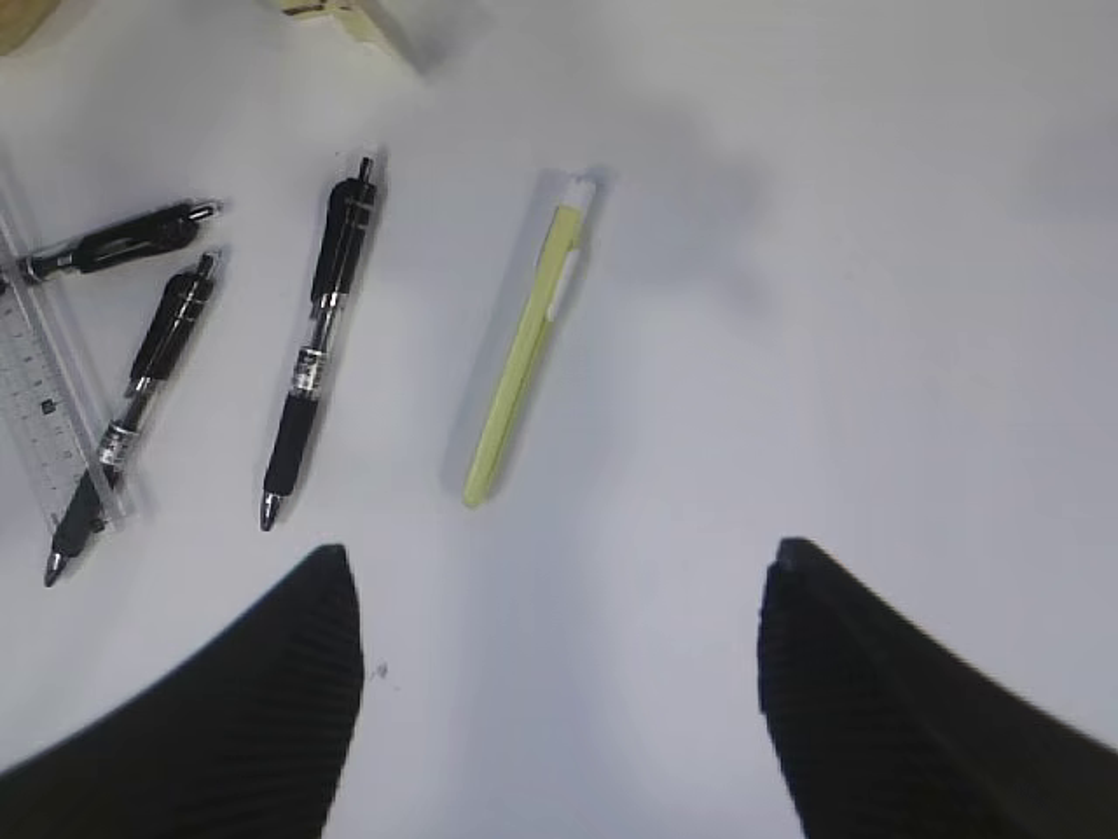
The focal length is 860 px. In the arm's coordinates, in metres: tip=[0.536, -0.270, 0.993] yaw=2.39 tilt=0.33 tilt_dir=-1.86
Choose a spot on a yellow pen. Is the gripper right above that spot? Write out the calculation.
Yellow pen: pixel (556, 263)
Going straight down, the gripper lands at: (624, 380)
Gap right in the picture ≈ -0.024 m
Gap up in the picture ≈ 0.043 m
Picture right, in the arm's axes = (cos(yaw), sin(yaw)) = (cos(2.39), sin(2.39)) = (-0.731, 0.683)
Picture up, in the arm's axes = (-sin(yaw), cos(yaw)) = (-0.683, -0.731)
Move = gap right × picture right + gap up × picture up = -0.024 × (-0.731, 0.683) + 0.043 × (-0.683, -0.731) = (-0.012, -0.048) m
Goal = tip + move = (0.536, -0.270) + (-0.012, -0.048) = (0.524, -0.318) m
Length of the move = √((-0.012)² + (-0.048)²) = 0.049 m
Lined up (within 0.02 m)? 0.049 ≥ 0.02, so no
